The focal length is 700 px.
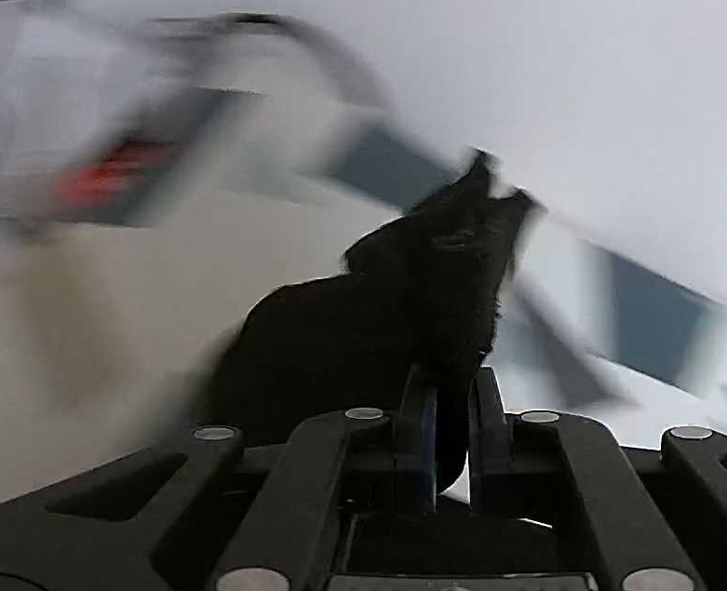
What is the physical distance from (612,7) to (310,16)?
0.655 ft

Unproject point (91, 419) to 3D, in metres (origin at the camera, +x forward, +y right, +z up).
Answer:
(0.258, -0.107, -0.050)

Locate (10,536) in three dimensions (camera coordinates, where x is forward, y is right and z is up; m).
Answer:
(0.069, -0.041, -0.028)

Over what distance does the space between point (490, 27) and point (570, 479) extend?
15.28 inches

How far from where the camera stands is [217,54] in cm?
45.4

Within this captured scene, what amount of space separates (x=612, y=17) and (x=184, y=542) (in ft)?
1.35

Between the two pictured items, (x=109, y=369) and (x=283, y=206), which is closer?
(x=109, y=369)

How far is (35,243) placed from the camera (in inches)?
12.01

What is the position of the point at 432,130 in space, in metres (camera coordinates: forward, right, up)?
(0.466, 0.046, 0.112)

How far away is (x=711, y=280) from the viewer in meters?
0.47

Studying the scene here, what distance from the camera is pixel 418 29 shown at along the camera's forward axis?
431mm

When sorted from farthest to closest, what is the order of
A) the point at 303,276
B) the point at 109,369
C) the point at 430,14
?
the point at 430,14 > the point at 303,276 > the point at 109,369

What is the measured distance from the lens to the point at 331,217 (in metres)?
0.40

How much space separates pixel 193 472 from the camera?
0.09 m

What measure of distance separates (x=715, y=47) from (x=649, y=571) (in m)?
0.41

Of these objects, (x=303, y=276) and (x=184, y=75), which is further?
(x=184, y=75)

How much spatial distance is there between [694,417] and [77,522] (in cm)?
37.2

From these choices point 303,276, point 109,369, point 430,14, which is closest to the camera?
point 109,369

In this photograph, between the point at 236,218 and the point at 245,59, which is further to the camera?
the point at 245,59

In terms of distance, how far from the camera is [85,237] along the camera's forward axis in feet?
1.05

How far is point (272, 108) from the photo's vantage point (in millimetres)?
436

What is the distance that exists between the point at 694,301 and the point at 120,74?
42.6cm

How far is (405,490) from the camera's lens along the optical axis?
98mm
